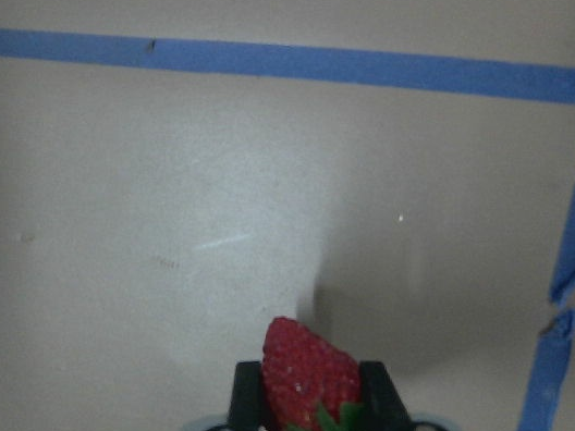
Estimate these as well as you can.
From the viewpoint of this photo, the point at (46, 13) is 0.174 m away.
The camera's distance to the point at (527, 342) comes out to 0.157 m.
Between the point at (527, 342) and the point at (46, 13), the distance is 0.193 m.
In this image, the depth of the point at (481, 397) is roughly 0.164 m.
From the lens, the point at (168, 185) is about 0.175 m away.
In this image, the depth of the point at (491, 368) is roughly 0.161 m.
